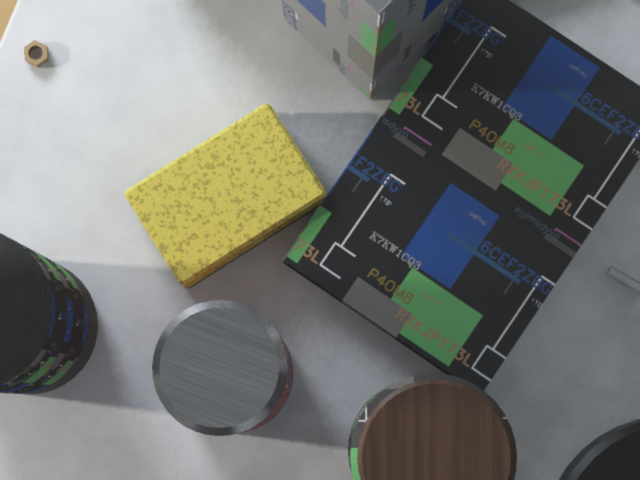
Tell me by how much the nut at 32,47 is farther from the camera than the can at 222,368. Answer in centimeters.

Around 13.7 cm

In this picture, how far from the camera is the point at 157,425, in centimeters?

Around 91.3 cm

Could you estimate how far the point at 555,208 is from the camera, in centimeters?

Around 90.1 cm

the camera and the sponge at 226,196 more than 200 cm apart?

No

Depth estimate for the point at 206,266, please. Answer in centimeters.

Around 89.1 cm

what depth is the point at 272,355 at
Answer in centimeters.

Around 79.5 cm

